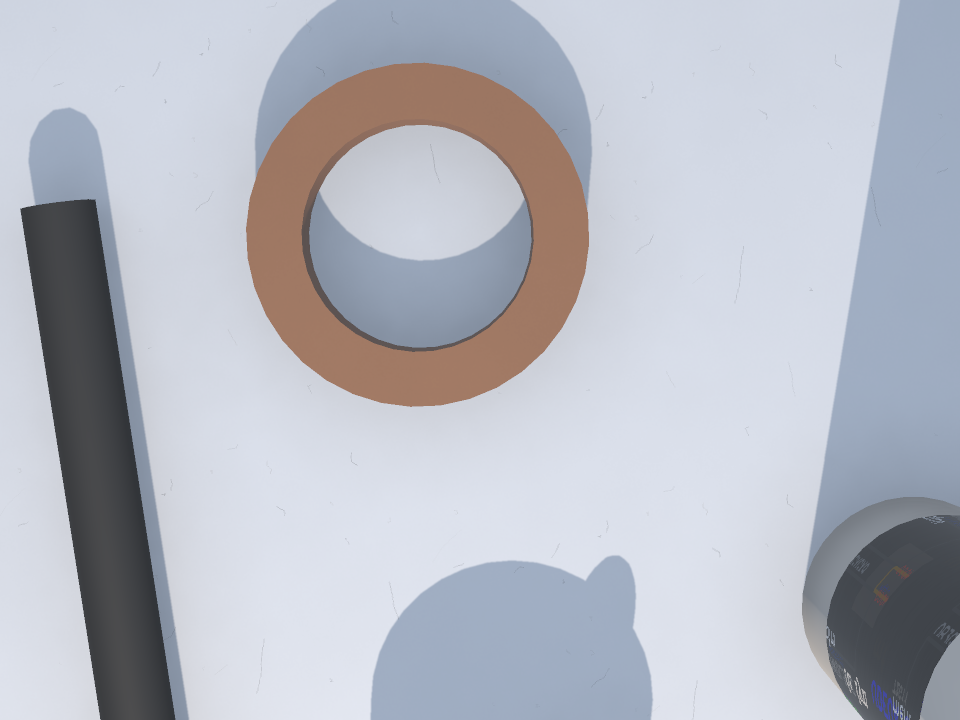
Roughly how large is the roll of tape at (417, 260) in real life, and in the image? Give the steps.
Actual size: about 11.2 cm
Edges: (417, 63), (417, 406)
Size in pixels = 406 - 63 = 343 px
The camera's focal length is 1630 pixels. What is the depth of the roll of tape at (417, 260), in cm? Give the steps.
Depth = focal length * actual size / size in pixels = 1630 * 11.2 / 343 = 53.2 cm
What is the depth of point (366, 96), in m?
0.528
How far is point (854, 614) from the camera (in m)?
0.494
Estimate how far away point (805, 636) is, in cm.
56.4
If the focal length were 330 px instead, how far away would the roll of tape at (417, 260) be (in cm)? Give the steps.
Depth = focal length * actual size / size in pixels = 330 * 11.2 / 343 = 10.8 cm
